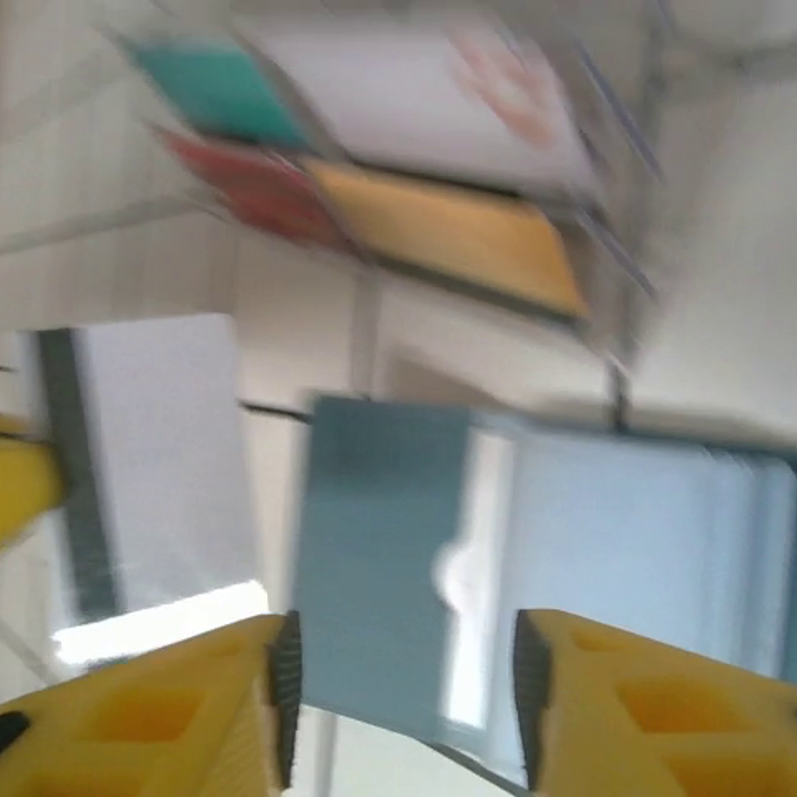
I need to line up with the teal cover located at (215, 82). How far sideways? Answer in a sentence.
Lining my fingers up with the teal cover located at (215, 82) takes a sideways move of 60 mm to the left.
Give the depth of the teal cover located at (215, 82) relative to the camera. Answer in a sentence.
From where the picture was taken, the teal cover located at (215, 82) is about 208 mm away.
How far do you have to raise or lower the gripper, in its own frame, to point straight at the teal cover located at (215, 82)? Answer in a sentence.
The TCP, moving up or down in the tool frame to center on the teal cover located at (215, 82), needs to go 72 mm up.
